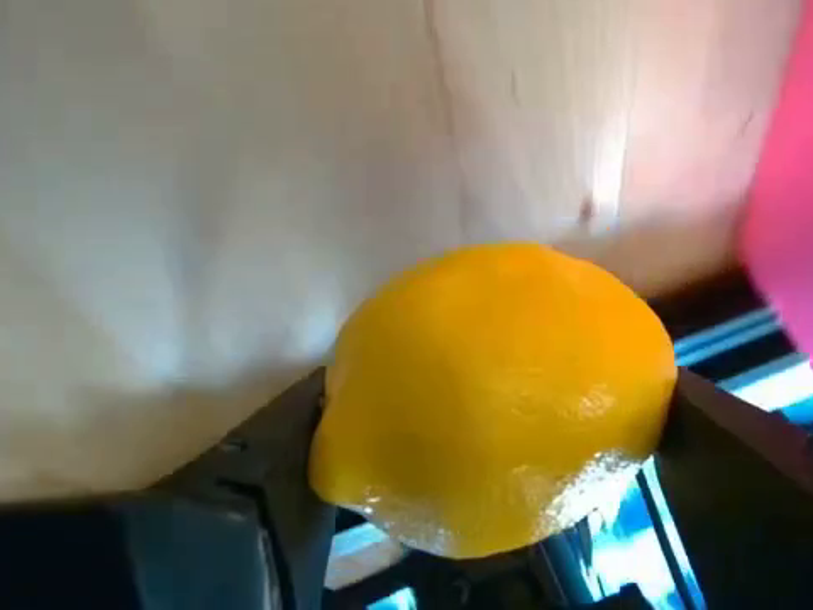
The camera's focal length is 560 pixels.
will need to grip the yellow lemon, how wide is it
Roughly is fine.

5 cm.

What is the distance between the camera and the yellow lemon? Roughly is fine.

7 cm.

